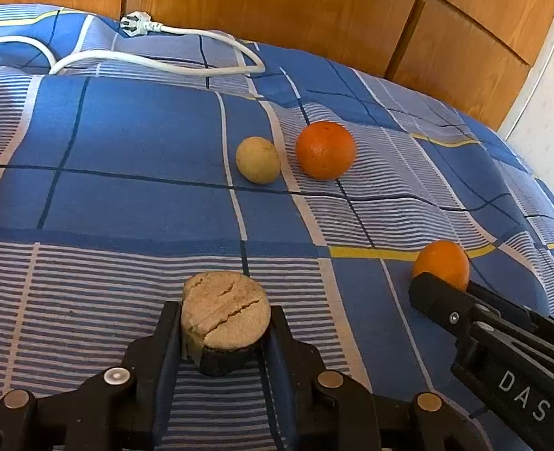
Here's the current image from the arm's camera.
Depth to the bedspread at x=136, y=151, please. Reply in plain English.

That's 17.6 centimeters.

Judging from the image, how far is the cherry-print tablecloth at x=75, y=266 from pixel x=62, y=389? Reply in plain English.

I don't see any cherry-print tablecloth in this image.

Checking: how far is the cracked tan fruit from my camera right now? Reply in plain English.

It's 10.4 centimeters away.

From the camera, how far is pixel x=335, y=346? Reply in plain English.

Roughly 13.6 centimeters.

